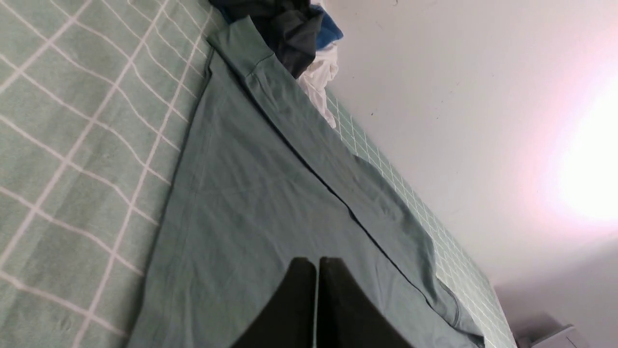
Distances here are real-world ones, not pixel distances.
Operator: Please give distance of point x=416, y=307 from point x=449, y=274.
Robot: 280 mm.
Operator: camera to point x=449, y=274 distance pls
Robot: 872 mm.
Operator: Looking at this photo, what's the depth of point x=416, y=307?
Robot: 622 mm.
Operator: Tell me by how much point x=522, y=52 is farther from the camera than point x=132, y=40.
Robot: 383 mm.
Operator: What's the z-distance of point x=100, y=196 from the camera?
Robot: 259 mm.
